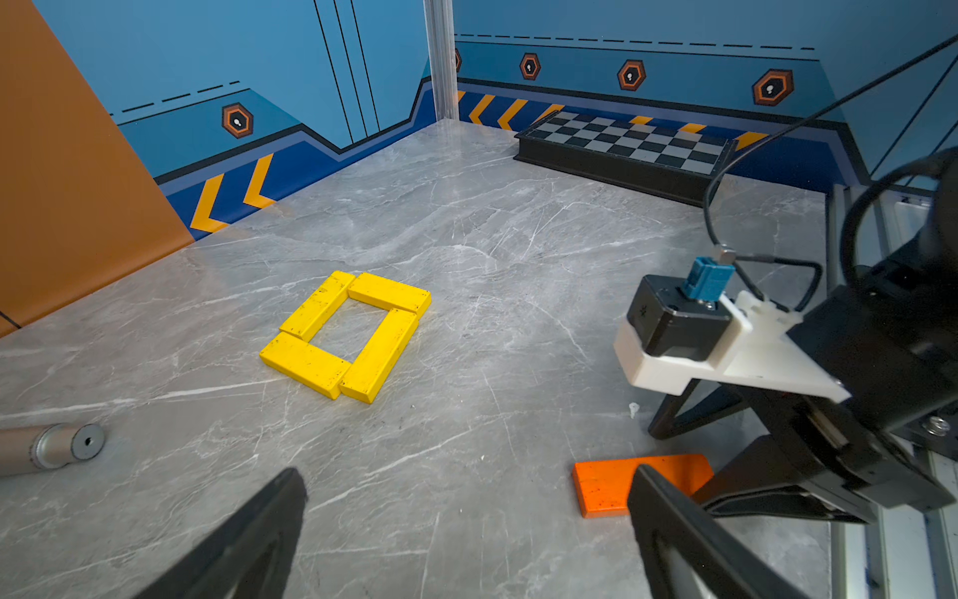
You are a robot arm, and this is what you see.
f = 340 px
[request] How far does the hand need to go straight ahead to be even with the bright yellow rectangular block at (x=364, y=379)?
[reply] It's 6.5 inches.
[request] The bright yellow rectangular block at (x=364, y=379), left of the hand or right of it?
[reply] For the bright yellow rectangular block at (x=364, y=379), it's left.
